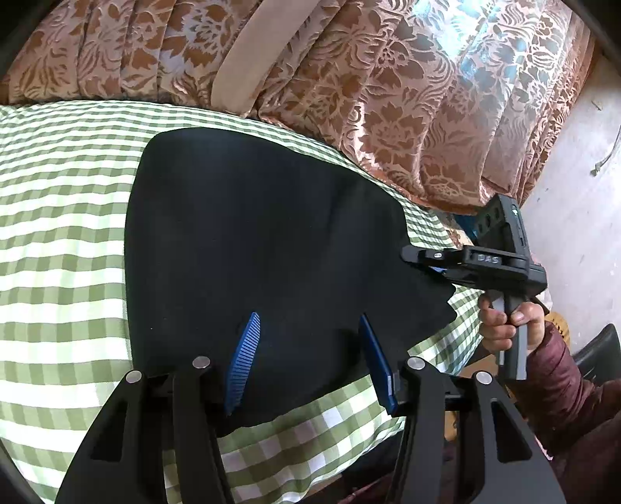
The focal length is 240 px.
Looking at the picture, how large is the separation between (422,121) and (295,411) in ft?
2.02

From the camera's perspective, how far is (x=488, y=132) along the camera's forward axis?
0.42 meters

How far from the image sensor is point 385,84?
0.43 meters

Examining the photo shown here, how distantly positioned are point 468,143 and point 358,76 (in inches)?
13.39

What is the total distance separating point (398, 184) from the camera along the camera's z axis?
659mm

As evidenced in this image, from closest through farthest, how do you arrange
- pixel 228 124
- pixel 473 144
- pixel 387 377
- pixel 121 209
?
pixel 387 377 → pixel 121 209 → pixel 228 124 → pixel 473 144

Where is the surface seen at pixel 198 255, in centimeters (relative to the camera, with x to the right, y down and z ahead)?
(-7.2, -0.2, 14.2)

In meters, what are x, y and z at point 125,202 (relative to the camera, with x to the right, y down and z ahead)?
(-0.179, -0.055, 0.176)

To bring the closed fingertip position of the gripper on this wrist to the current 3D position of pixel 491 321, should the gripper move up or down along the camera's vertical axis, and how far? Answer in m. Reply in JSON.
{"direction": "down", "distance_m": 0.038}

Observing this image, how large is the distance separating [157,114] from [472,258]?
0.50 meters

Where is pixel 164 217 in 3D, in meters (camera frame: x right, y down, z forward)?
(-0.101, -0.029, 0.142)

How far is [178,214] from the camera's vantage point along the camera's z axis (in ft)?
0.48

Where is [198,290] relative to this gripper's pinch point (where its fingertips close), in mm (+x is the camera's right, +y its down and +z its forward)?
(-67, -16, 3)

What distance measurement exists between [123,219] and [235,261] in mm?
127

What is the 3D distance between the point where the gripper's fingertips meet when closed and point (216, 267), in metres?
0.07

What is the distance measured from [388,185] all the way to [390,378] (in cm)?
64.8

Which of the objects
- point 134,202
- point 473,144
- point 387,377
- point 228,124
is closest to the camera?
point 387,377

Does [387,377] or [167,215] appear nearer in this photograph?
[387,377]

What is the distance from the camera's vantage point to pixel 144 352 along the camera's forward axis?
4.01 inches

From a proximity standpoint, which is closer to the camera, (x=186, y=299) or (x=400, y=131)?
(x=186, y=299)

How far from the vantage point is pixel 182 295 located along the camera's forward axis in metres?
0.13

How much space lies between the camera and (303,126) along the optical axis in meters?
0.54

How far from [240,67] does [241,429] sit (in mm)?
526

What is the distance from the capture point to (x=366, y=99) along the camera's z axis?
47.1cm

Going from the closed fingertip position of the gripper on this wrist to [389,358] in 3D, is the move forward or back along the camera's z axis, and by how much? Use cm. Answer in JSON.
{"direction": "back", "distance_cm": 5.2}

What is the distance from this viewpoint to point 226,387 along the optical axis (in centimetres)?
6.6

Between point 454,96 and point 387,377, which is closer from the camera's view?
point 387,377
